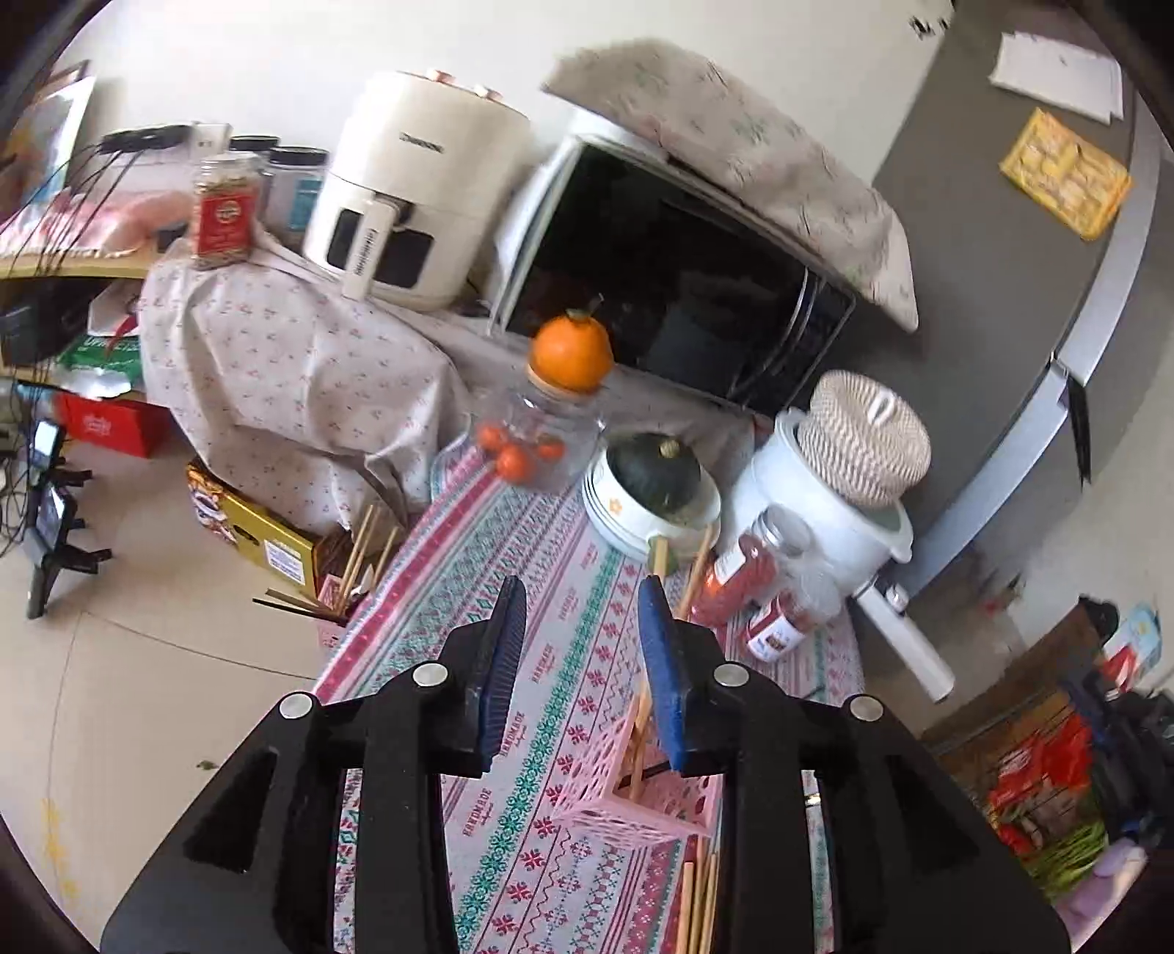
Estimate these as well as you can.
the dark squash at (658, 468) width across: 10 centimeters
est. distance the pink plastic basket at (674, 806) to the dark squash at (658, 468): 33 centimeters
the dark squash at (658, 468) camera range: 47 centimeters
